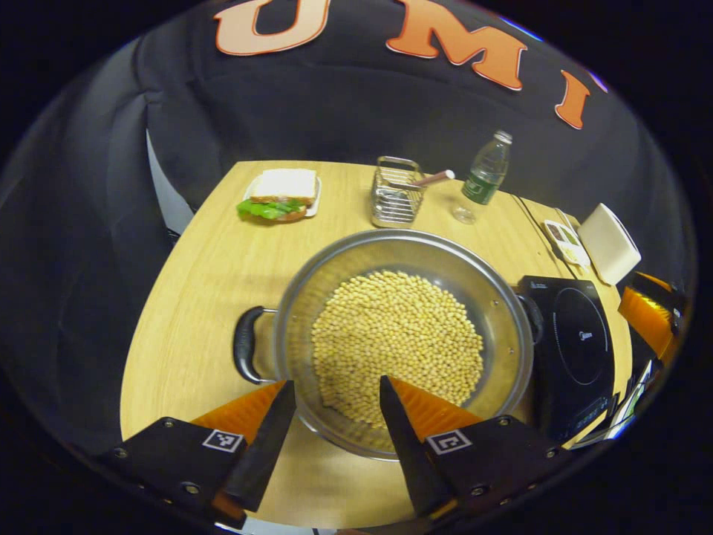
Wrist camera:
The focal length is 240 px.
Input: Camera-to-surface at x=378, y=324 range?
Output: 28.3cm.
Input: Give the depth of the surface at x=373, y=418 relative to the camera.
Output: 20.6cm.
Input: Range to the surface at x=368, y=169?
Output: 56.3cm.
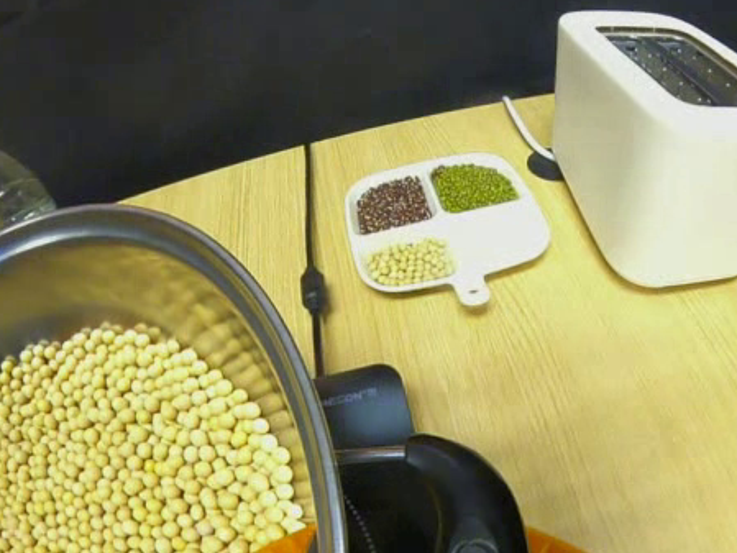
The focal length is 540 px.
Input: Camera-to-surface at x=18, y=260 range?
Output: 19.1cm.
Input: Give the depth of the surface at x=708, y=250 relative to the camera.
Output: 28.3cm.
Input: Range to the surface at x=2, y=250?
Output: 19.0cm.
